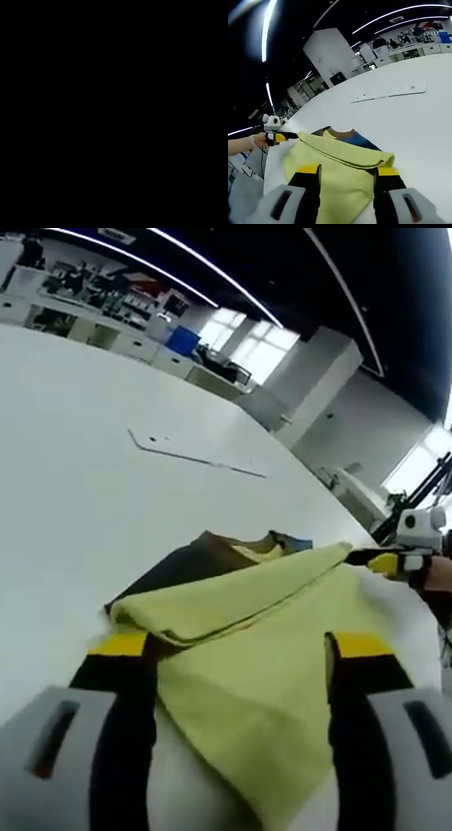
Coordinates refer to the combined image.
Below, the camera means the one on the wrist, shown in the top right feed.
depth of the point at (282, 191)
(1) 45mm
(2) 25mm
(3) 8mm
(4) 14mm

1

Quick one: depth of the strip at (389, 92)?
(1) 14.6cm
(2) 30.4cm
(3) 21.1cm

2

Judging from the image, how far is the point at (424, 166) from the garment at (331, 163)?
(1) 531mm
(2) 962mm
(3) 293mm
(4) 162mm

4

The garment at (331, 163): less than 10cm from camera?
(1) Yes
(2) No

2

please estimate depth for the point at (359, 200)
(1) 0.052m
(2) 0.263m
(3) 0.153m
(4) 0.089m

4

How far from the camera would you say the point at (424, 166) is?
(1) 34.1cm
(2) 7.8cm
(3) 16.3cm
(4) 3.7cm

2

